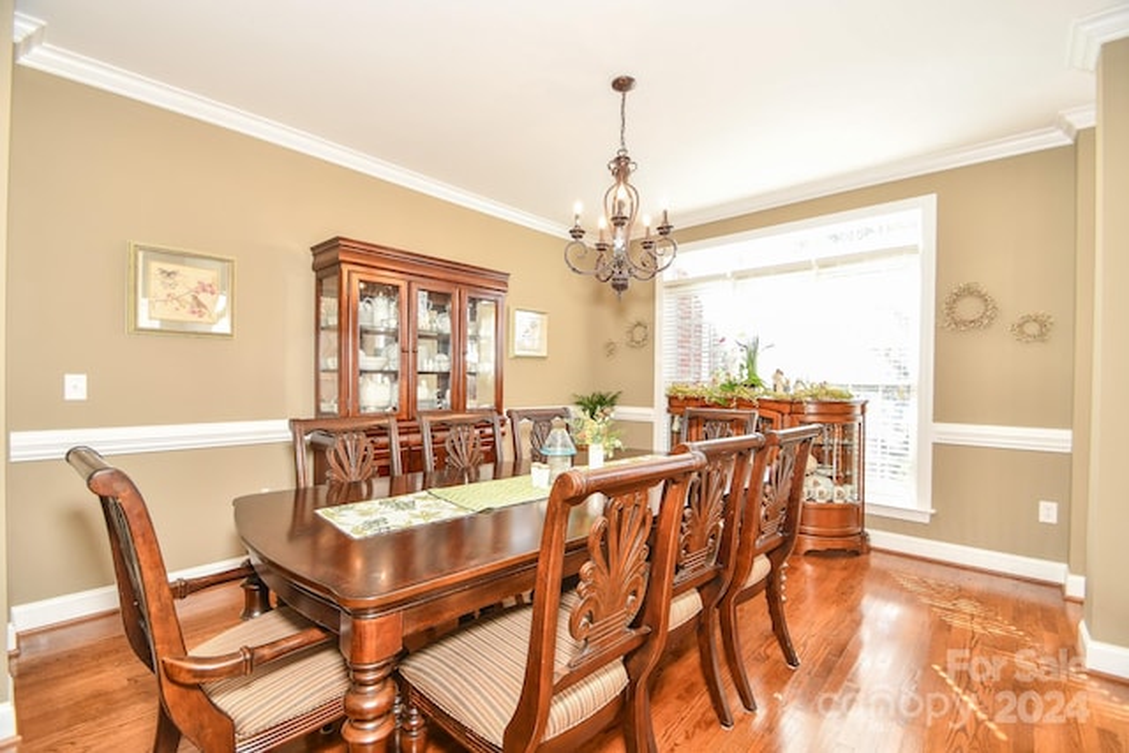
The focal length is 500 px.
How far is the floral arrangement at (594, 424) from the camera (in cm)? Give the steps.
Edges: (606, 391), (606, 457)
Real size ≈ 32.6 cm
Apparent size = 457 - 391 = 66 px
Depth = focal length · real size / apparent size = 500 · 32.6 / 66 = 247.0 cm
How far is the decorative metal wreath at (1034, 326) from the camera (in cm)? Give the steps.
Edges: (1010, 328), (1053, 328)
Real size ≈ 25.9 cm
Apparent size = 1053 - 1010 = 43 px
Depth = focal length · real size / apparent size = 500 · 25.9 / 43 = 301.2 cm
